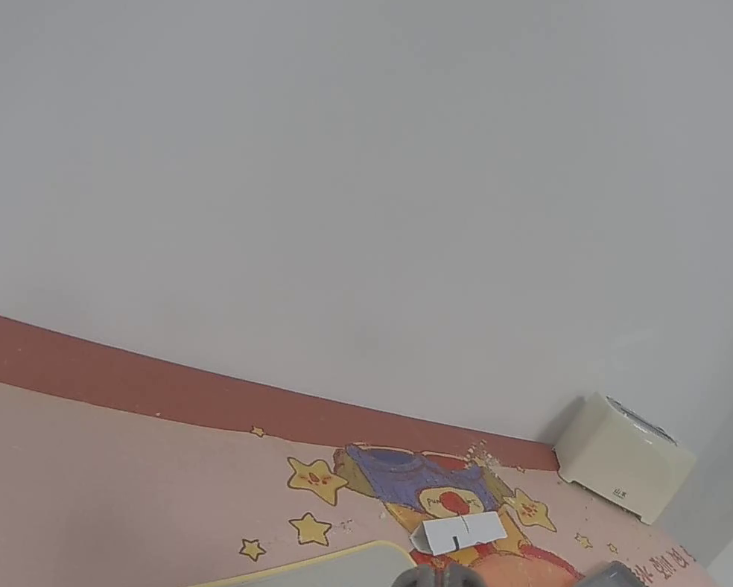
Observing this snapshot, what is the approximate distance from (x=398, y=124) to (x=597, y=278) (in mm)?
420

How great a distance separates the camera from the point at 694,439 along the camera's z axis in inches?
33.43

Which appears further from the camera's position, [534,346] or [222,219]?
[534,346]

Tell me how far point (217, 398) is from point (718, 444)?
1.438m

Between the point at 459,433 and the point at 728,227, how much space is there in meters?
0.752

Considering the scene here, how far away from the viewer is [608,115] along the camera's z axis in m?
0.508

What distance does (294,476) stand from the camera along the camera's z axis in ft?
1.153

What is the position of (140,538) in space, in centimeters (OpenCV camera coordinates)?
(-16.5, 16.1, 22.2)

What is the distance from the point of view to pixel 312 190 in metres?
0.443

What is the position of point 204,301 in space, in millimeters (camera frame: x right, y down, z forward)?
(-188, 5, 445)

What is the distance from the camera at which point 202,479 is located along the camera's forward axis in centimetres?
30.2

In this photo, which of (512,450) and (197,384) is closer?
(197,384)

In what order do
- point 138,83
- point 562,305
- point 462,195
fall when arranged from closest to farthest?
point 138,83 → point 462,195 → point 562,305

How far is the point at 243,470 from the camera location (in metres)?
0.333

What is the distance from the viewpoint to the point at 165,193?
1.314 feet

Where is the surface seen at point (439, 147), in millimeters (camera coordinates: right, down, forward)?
(84, -179, 466)

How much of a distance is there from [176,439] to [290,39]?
1.358 feet

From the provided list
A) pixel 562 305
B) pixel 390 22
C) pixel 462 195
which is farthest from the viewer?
pixel 562 305

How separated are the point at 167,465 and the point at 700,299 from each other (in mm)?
1006

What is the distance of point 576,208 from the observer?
54.3cm

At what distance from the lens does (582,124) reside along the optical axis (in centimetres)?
50.2

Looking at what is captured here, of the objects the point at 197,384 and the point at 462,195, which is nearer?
the point at 197,384

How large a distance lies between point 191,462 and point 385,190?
0.356 metres
